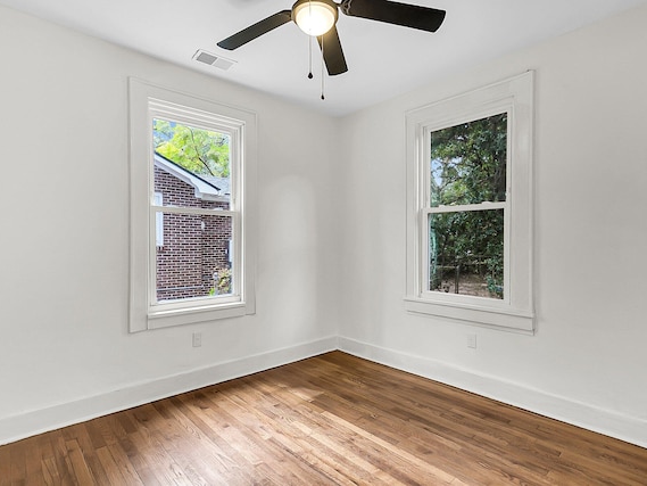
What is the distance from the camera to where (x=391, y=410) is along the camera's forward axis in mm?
2687

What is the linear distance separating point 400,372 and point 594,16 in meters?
3.02

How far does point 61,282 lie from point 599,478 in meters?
3.31

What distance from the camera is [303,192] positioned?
12.8 feet

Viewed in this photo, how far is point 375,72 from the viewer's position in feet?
10.2

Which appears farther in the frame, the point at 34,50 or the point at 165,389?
the point at 165,389

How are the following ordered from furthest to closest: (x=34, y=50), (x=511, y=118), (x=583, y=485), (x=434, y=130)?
(x=434, y=130) > (x=511, y=118) > (x=34, y=50) > (x=583, y=485)

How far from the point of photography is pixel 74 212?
96.9 inches

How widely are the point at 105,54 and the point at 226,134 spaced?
3.56ft

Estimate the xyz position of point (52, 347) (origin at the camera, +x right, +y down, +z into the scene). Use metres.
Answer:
(-1.75, 0.68, 2.37)

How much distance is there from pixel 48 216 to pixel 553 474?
3.30 metres

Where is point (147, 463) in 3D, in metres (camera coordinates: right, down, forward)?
(-0.96, 1.21, 2.01)

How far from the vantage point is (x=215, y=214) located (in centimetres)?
326

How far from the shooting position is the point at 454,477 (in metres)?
1.92

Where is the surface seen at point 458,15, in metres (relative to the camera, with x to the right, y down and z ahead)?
(0.84, -1.42, 2.32)

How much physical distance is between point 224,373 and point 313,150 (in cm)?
239

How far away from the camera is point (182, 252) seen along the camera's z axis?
3.09 m

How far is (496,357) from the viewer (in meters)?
2.90

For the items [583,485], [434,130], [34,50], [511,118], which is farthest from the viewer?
[434,130]

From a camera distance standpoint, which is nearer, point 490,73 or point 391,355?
point 490,73

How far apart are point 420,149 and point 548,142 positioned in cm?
110

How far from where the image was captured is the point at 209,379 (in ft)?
10.3
